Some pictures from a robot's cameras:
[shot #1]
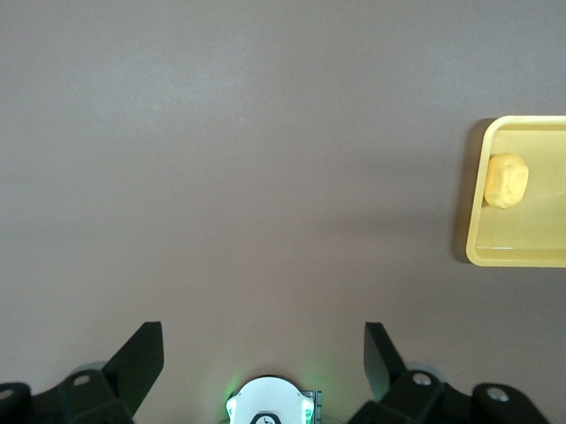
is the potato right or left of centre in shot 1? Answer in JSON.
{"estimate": "right"}
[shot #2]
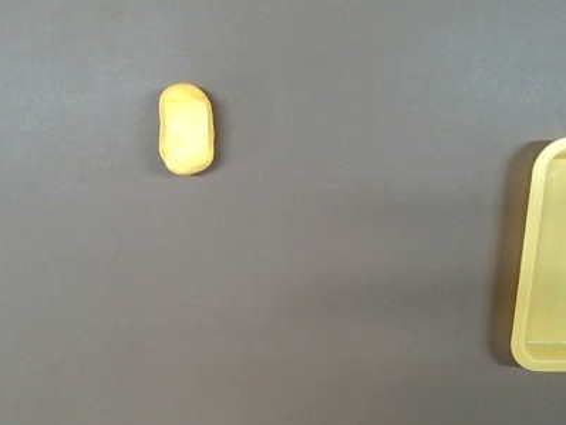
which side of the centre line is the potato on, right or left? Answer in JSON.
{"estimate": "left"}
